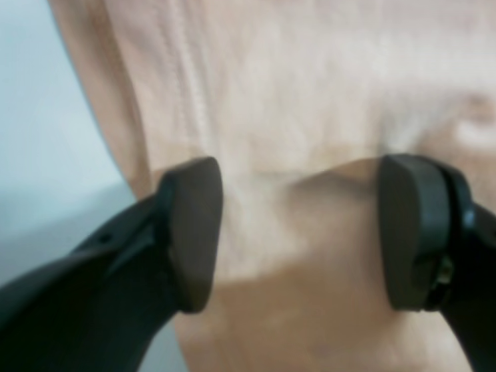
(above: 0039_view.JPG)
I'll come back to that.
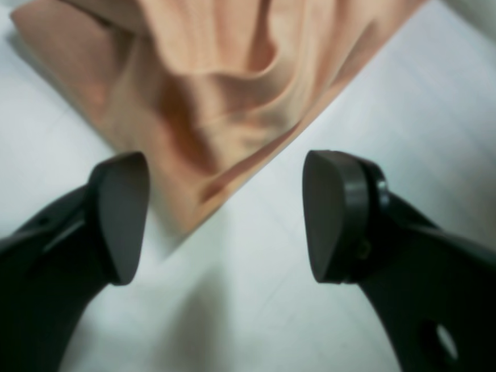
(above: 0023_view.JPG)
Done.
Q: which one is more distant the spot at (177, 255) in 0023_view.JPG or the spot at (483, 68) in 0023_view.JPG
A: the spot at (483, 68) in 0023_view.JPG
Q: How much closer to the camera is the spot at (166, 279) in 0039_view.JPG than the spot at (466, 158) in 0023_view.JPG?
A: 112 mm
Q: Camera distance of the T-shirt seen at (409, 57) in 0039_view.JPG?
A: 113 mm
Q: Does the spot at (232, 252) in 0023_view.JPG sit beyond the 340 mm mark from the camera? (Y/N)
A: N
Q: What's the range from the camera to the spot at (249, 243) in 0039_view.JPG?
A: 132 mm
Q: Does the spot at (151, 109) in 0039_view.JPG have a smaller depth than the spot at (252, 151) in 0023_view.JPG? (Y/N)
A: Y
